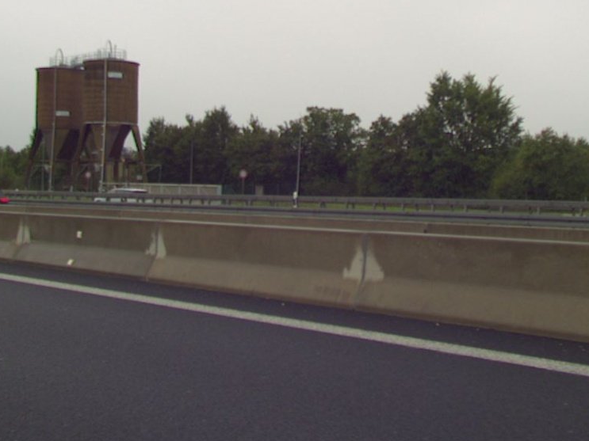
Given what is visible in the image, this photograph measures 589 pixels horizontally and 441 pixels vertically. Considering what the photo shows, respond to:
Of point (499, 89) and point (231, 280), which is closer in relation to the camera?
point (231, 280)

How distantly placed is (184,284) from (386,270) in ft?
9.89

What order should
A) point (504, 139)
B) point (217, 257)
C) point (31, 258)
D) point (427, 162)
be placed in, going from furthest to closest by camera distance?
point (427, 162) → point (504, 139) → point (31, 258) → point (217, 257)

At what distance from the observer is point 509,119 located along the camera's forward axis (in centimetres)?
6864

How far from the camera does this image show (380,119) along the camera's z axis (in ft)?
247

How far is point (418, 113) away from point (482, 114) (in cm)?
766

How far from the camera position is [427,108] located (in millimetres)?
69102

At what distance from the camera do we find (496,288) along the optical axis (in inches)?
294

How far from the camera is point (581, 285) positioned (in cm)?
700

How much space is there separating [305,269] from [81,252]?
4444mm

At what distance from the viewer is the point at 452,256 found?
7.84 m

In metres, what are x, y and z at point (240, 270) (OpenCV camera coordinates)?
(-0.66, 0.59, 9.73)

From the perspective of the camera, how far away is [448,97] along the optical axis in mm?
70843

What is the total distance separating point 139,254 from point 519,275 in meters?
5.61

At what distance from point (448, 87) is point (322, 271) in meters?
63.9

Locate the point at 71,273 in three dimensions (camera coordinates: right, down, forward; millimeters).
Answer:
(-3335, 767, 11891)

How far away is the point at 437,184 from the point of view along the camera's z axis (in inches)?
2721

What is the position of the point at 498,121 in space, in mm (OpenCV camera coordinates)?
(17485, -8280, 67740)

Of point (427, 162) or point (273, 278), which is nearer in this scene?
point (273, 278)

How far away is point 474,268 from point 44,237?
24.8ft

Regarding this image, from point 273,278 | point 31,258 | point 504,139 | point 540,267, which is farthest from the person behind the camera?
point 504,139

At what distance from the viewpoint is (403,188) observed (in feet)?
242

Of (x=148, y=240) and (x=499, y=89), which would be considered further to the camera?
(x=499, y=89)
